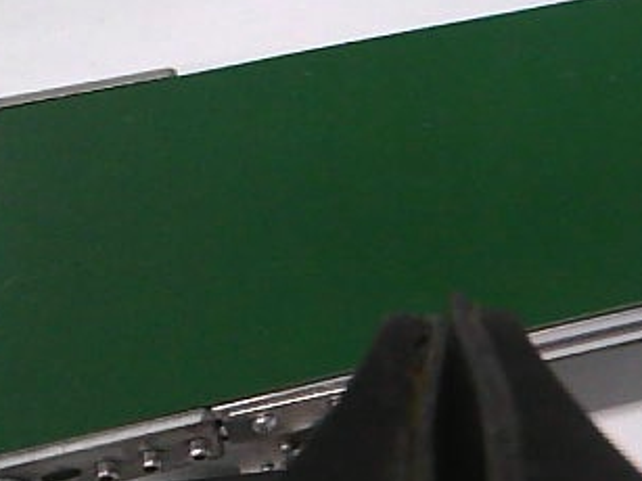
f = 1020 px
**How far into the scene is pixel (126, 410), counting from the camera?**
around 13.4 inches

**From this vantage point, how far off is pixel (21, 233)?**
around 15.2 inches

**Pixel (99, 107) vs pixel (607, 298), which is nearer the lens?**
pixel (607, 298)

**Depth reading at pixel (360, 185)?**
around 14.9 inches

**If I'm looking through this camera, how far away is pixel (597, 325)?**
around 13.3 inches

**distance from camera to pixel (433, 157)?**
around 15.1 inches

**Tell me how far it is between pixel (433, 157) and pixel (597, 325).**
around 3.5 inches

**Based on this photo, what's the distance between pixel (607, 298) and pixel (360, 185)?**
around 3.9 inches

